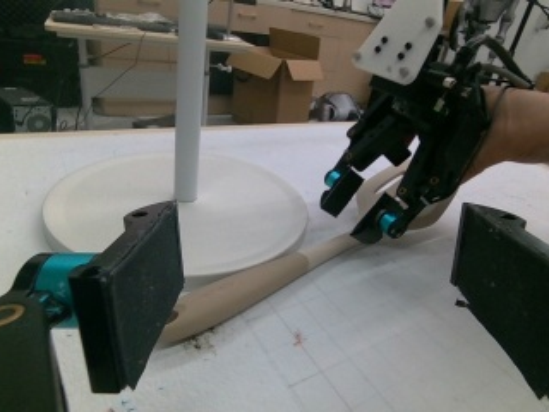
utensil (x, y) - 244,287
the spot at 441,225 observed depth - 357 millimeters
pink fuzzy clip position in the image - not in frame
